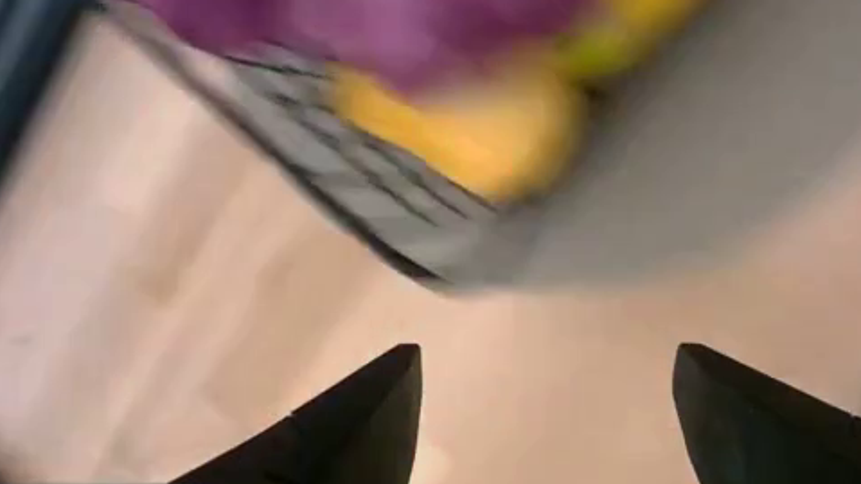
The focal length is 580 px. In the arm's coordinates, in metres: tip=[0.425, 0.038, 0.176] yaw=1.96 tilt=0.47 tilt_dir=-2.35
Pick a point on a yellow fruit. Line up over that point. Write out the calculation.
Yellow fruit: at (489, 132)
Going straight down, the gripper lands at: (583, 344)
Gap right in the image ≈ -0.027 m
Gap up in the image ≈ 0.077 m
Image right, in the arm's axes = (cos(yaw), sin(yaw)) = (cos(1.96), sin(1.96)) = (-0.379, 0.925)
Image up, in the arm's axes = (-sin(yaw), cos(yaw)) = (-0.925, -0.379)
Move = gap right · image right + gap up · image up = -0.027 · (-0.379, 0.925) + 0.077 · (-0.925, -0.379) = (-0.061, -0.054) m
Target = tip + move = (0.425, 0.038) + (-0.061, -0.054) = (0.364, -0.016) m
Distance to move = √((-0.061)² + (-0.054)²) = 0.081 m
Lined up before the move (within 0.02 m)? 0.081 ≥ 0.02, so no
